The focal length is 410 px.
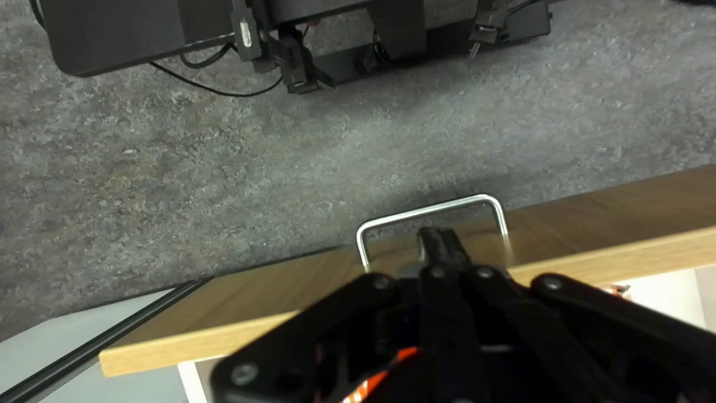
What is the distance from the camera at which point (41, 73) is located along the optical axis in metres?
1.223

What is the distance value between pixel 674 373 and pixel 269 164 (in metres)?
1.089

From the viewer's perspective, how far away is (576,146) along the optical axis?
965 mm

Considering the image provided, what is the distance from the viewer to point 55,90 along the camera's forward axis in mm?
1225

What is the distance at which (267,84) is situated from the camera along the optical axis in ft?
3.581

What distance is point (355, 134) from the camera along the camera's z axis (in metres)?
1.066

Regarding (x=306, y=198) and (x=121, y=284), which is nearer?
(x=306, y=198)

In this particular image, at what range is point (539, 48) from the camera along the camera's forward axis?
95.2 cm

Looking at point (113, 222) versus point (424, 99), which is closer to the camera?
point (424, 99)

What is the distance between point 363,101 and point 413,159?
0.636ft

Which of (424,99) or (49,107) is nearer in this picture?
(424,99)

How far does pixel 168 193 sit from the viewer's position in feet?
3.939

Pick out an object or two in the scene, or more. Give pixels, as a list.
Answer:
- handle (428, 210)

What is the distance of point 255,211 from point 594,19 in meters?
0.957

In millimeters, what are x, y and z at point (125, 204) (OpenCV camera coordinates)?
(-705, 7, 1235)

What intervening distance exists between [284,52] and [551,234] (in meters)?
0.248

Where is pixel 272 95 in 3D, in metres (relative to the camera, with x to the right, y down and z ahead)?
(-0.232, -0.285, 1.095)

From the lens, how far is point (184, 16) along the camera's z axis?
0.336 m
